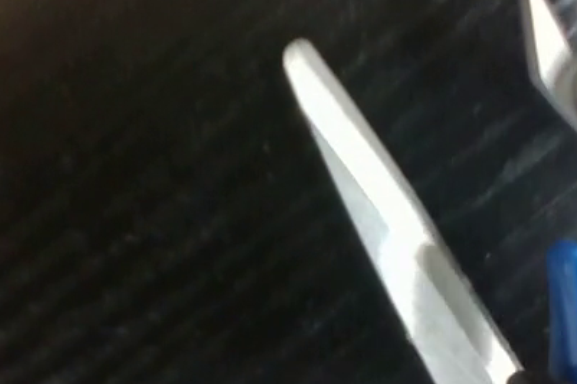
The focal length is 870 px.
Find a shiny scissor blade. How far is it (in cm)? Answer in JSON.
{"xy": [468, 360], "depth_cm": 13.9}
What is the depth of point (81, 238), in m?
0.128
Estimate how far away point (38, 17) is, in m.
0.119
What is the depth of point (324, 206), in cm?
13.1
